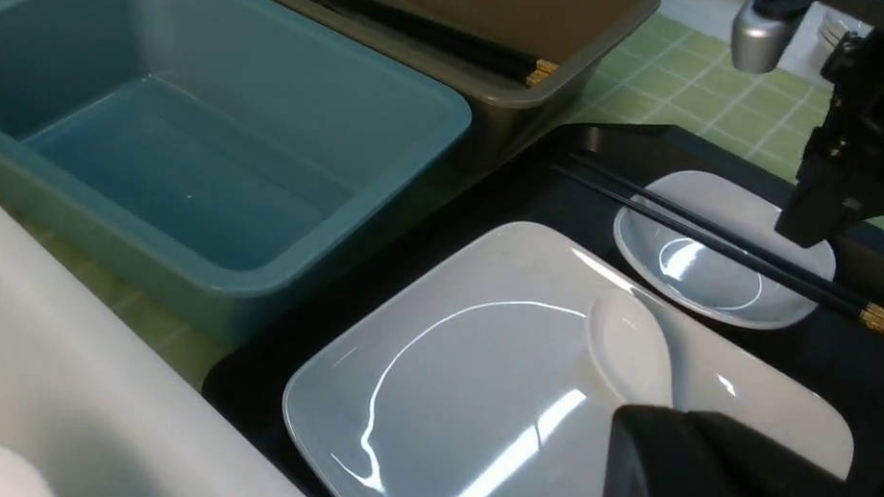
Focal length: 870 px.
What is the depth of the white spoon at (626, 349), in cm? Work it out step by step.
Physical span: about 4.3 cm
Edge pixels: (590, 354), (667, 345)
Span in pixels = sqrt((667 - 590)^2 + (354 - 345)^2) = 78 px
Distance = focal length * physical span / span in pixels = 870 * 4.3 / 78 = 48.0 cm
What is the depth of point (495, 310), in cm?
52.2
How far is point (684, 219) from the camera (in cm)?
57.2
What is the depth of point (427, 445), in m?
0.453
